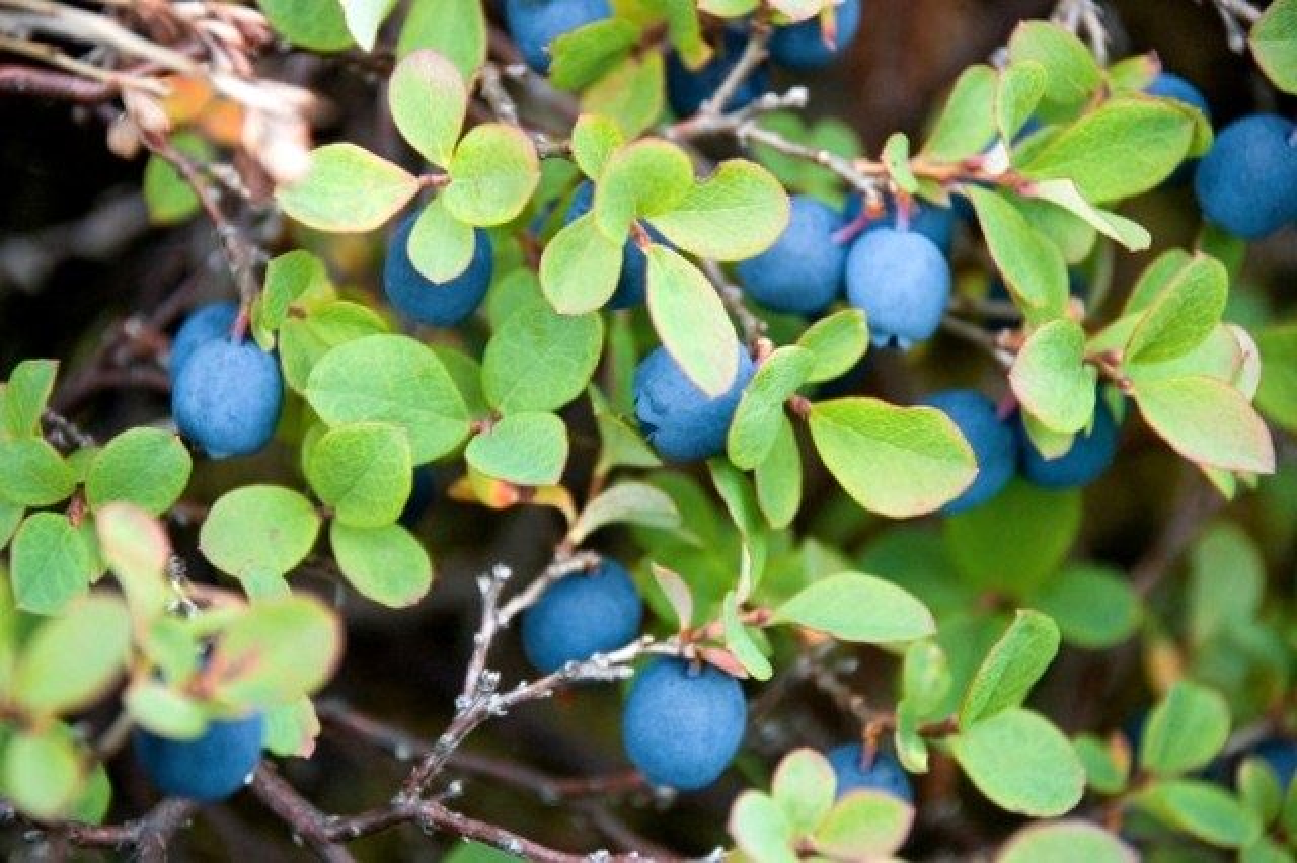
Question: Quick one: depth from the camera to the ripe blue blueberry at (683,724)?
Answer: 18.0 centimetres

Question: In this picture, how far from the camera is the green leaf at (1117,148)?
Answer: 19.0 centimetres

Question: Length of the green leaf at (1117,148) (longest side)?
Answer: 1.3 centimetres

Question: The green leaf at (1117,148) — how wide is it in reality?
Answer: 0.7 centimetres

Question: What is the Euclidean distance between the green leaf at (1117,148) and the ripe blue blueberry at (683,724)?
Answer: 5.5 centimetres

